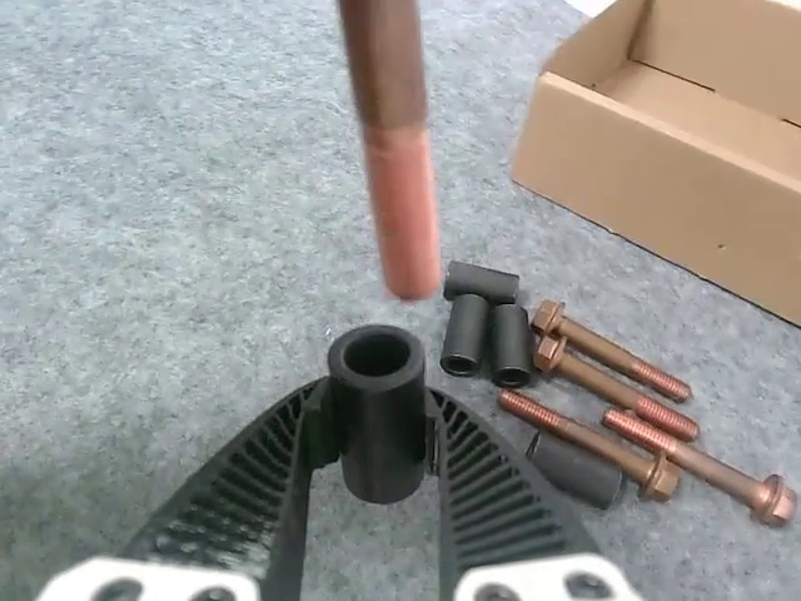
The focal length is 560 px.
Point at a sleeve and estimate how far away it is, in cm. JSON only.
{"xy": [374, 438], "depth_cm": 11.8}
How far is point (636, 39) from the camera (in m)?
0.410
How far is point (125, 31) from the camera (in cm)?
39.0
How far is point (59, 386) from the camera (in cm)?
23.3
